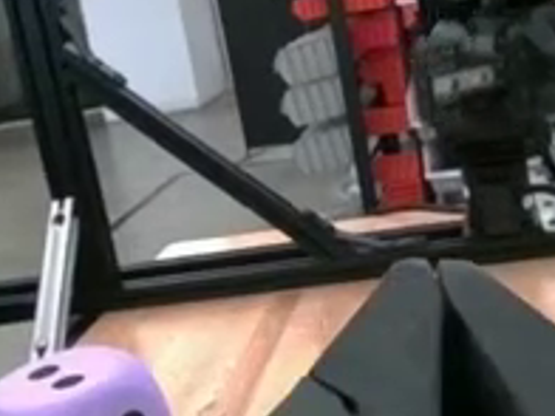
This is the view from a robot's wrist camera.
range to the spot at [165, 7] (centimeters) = 523.7
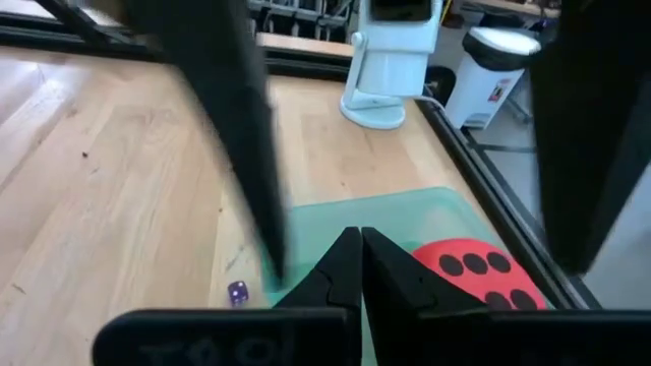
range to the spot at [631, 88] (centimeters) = 8.0
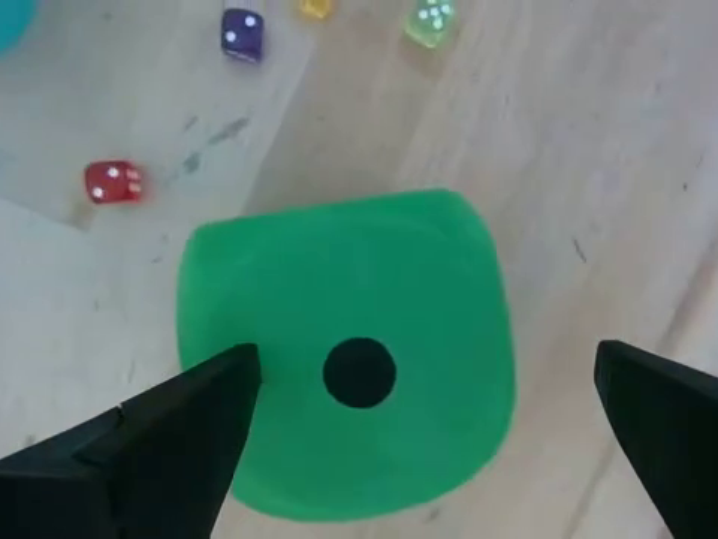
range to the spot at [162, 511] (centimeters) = 7.2
